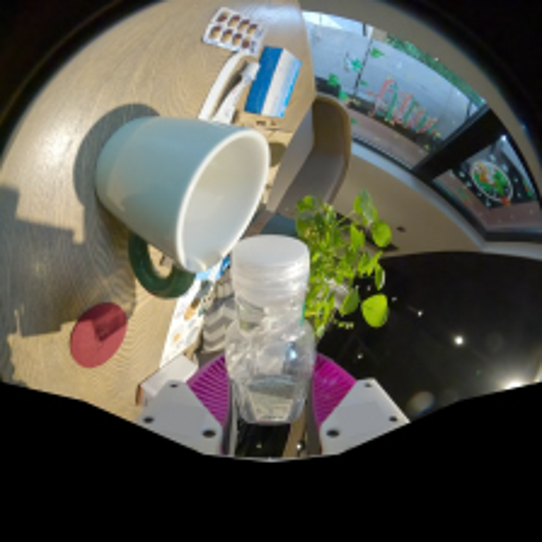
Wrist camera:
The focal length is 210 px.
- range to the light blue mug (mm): 71
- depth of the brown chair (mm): 1244
